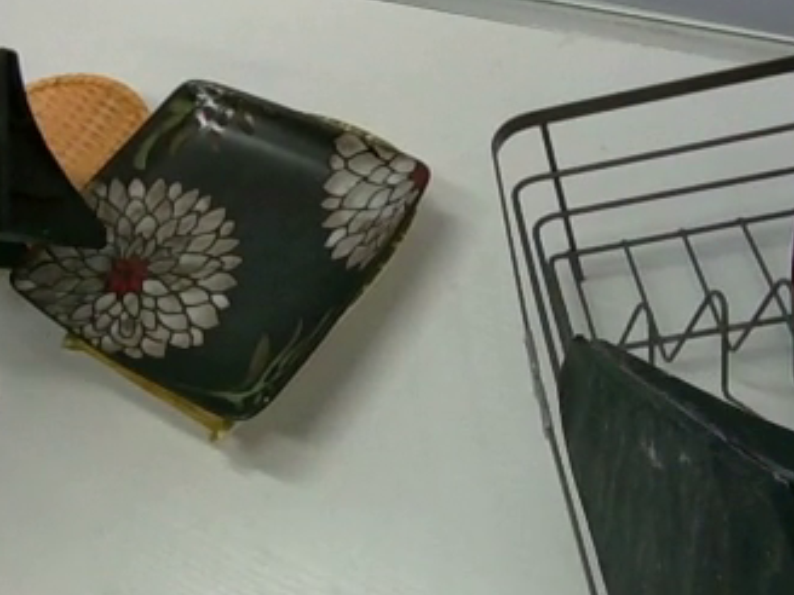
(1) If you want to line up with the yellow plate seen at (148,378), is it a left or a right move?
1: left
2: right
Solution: 1
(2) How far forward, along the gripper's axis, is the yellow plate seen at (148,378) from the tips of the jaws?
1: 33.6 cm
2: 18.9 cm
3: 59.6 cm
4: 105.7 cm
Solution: 2
